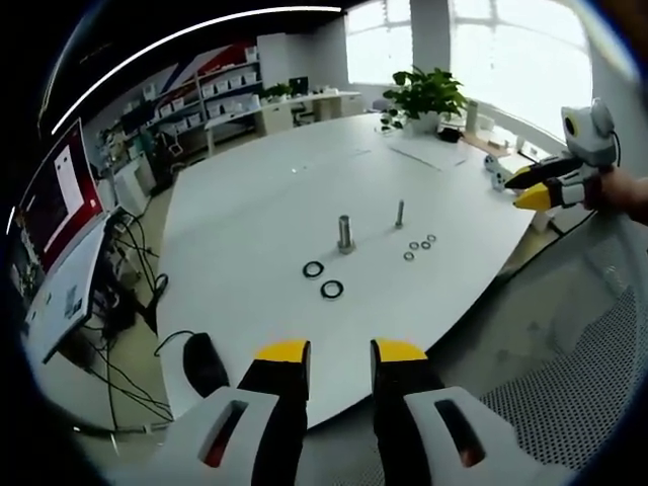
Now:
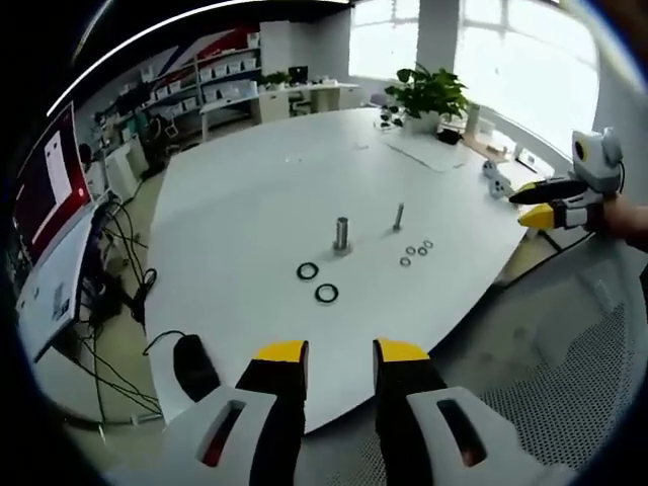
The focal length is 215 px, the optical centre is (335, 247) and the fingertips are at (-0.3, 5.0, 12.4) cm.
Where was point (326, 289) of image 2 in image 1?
[331, 285]
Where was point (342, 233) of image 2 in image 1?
[345, 231]
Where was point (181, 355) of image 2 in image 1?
[191, 354]
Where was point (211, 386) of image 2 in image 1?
[218, 383]
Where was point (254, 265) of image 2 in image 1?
[261, 267]
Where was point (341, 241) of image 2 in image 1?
[345, 239]
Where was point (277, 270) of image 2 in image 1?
[284, 270]
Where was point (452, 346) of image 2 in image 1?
[460, 337]
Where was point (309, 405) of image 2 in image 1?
[311, 404]
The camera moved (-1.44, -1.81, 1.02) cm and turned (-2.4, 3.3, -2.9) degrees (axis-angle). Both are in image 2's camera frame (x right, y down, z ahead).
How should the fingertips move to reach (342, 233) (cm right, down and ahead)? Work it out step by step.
Match in image 1: (345, 231)
Lens distortion: small
Without the rotation = (345, 231) rotated by (2.4, -3.3, 2.9) degrees = (334, 222)
Disparity in y = 222 − 233 = -11 px
Pixels from centre = 222 − 247 = -25 px
Depth = (focal length × move down − pixels from centre × move ahead) / disparity = (215 × (-1.81) − (-25) × 1.02) / (-11) = (-389.15 − (-25.5)) / (-11) = -363.65 / (-11) = 33.1 cm
Right of the camera = (x − centre x) × depth / focal length = (342 − 335) × 33.1 / 215 = 1.1 cm
Down from the camera = (y − centre y) × depth / focal length = (233 − 247) × 33.1 / 215 = -2.2 cm
From the fingertips = (right, down, depth) − fingertips = (1.1, -2.2, 33.1) − (-0.3, 5.0, 12.4) = (1.4, -7.2, 20.7) cm
Between the fingers? no
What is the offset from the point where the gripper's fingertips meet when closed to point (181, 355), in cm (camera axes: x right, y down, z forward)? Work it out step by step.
Match in image 1: (191, 354)
Lens distortion: too large to triangulate
Depth by eye ≈ 21.3 cm
Right of the camera ≈ -21.5 cm
Down from the camera ≈ 15.2 cm
From the fingertips = (right, down, depth) − fingertips = (-21.5, 15.2, 21.3) − (-0.3, 5.0, 12.4) = (-21.2, 10.2, 8.9) cm
Between the fingers? no
